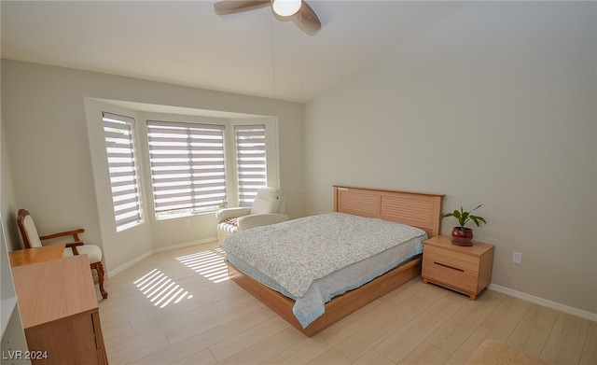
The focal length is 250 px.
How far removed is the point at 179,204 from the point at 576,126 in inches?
200

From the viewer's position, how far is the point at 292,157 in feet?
16.0

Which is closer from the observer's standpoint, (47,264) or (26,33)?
(47,264)

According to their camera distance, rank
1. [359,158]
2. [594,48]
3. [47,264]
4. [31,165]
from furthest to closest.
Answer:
[359,158] → [31,165] → [594,48] → [47,264]

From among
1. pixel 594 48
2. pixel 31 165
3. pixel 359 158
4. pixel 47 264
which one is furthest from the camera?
pixel 359 158

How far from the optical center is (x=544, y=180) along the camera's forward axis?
2.42m

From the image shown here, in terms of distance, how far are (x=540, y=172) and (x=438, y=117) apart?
1148mm

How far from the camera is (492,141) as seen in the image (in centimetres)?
270

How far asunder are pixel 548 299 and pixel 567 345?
2.12ft

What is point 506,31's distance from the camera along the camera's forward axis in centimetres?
254

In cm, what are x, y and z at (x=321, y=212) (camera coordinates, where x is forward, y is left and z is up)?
(485, -44, -58)

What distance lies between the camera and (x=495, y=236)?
2744mm

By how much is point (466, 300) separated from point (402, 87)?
105 inches

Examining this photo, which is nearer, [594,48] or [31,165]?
[594,48]

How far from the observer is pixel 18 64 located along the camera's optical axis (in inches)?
101

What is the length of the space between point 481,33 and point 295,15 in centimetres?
211

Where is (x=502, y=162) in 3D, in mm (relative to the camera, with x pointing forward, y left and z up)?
(2643, -2154, 207)

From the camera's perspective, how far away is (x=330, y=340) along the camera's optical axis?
2049mm

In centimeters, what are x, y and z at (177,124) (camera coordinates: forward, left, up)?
(418, 202, 97)

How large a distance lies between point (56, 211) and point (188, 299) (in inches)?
73.4

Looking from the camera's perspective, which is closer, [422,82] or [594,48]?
[594,48]

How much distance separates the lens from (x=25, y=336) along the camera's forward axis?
3.53ft

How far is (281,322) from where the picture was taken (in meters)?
2.29
